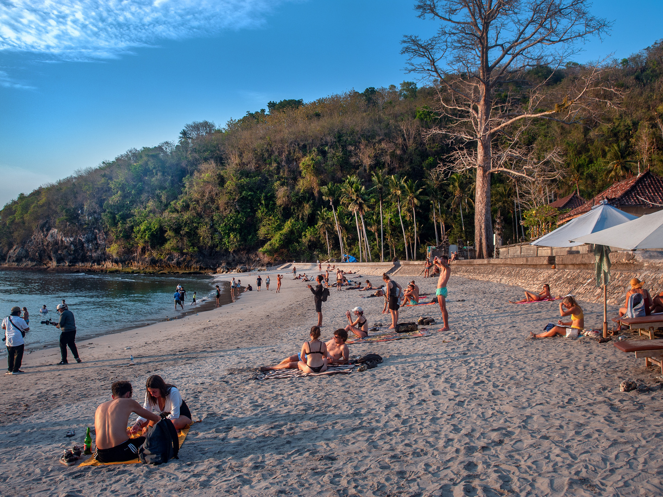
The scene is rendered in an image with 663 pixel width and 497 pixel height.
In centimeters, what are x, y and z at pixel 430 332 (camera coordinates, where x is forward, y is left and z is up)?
(841, -213, -180)

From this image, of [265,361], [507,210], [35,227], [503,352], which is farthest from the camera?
[35,227]

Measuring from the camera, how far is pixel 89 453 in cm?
403

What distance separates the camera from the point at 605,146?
125 feet

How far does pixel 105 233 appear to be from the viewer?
205ft

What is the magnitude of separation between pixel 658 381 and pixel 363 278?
24.4m

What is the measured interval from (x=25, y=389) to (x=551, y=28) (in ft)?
63.3

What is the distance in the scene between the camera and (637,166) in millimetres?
33143

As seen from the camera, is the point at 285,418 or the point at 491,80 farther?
the point at 491,80

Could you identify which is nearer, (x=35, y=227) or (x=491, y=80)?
(x=491, y=80)

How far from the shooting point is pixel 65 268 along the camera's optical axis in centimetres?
6366

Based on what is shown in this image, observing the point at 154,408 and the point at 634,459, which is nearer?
the point at 634,459

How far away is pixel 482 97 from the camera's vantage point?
17.3 meters

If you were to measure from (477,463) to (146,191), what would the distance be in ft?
220

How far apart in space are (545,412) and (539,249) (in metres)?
13.3

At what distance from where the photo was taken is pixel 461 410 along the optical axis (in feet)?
14.1

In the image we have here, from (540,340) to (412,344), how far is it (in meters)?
2.23

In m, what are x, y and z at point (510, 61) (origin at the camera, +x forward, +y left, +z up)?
(16.34, -7.55, 7.87)

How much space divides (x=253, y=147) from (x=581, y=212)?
154 ft

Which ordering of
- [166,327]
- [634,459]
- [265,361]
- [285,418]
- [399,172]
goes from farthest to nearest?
[399,172] → [166,327] → [265,361] → [285,418] → [634,459]

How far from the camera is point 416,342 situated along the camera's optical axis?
7640 mm

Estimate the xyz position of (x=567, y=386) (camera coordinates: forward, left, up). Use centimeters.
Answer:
(461, -282, -164)

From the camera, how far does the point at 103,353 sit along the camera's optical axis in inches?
409
